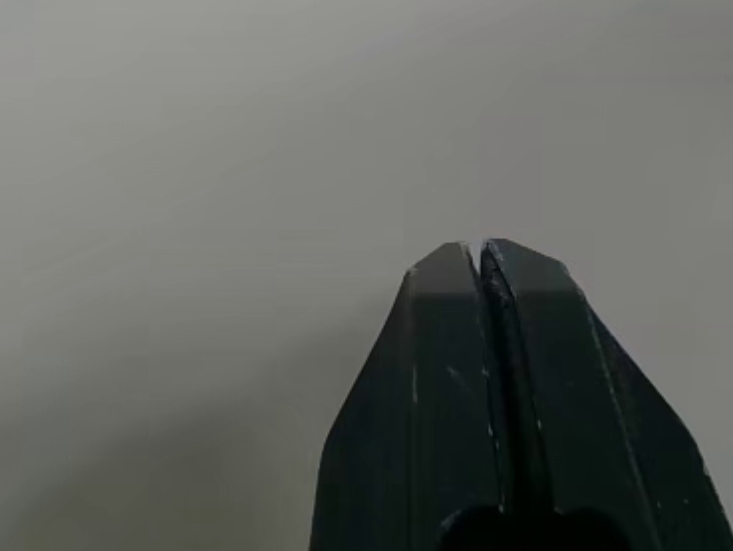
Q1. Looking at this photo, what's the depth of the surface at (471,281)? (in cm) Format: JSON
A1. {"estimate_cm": 7.9}

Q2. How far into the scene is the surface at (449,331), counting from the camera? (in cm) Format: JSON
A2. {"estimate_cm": 7.2}

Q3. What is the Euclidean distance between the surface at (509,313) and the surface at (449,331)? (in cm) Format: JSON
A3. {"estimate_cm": 0.6}

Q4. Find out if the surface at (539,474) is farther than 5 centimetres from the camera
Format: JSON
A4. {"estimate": true}

